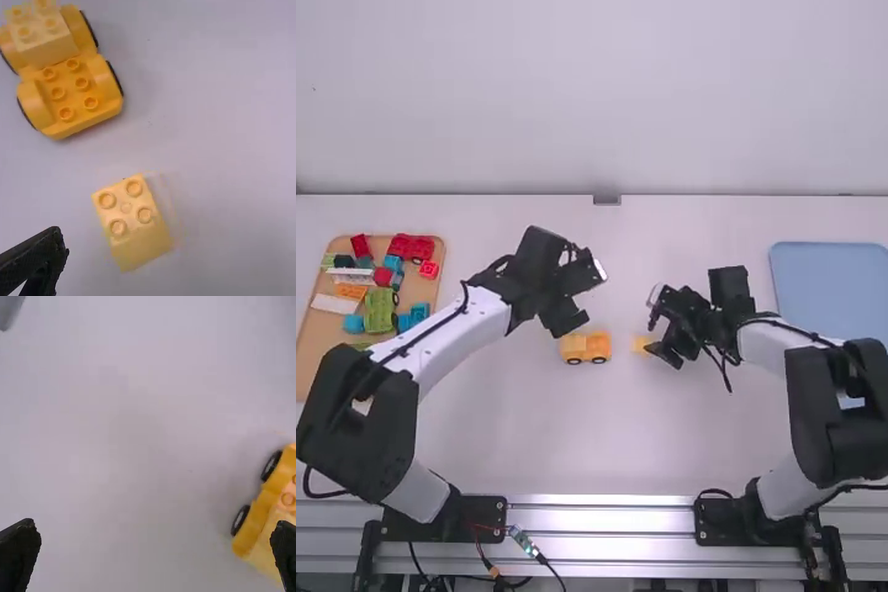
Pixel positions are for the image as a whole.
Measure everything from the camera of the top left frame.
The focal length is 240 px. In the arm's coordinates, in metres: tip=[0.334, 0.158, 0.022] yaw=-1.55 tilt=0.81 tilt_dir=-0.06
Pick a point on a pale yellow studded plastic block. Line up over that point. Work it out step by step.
Pale yellow studded plastic block: pixel (44, 46)
Where the gripper would land: (174, 240)
Error right in the image: about -0.081 m
Error up in the image: about 0.110 m
Image right, in the arm's axes = (cos(yaw), sin(yaw)) = (cos(-1.55), sin(-1.55)) = (0.021, -1.000)
Image up, in the arm's axes = (-sin(yaw), cos(yaw)) = (1.000, 0.021)
Move = error right * image right + error up * image up = -0.081 * (0.021, -1.000) + 0.110 * (1.000, 0.021) = (0.108, 0.083) m
New position = tip + move = (0.334, 0.158) + (0.108, 0.083) = (0.442, 0.241) m
Length of the move = sqrt(0.108^2 + 0.083^2) = 0.136 m
Lined up before the move (within 0.02 m)? 0.136 >= 0.02, so no
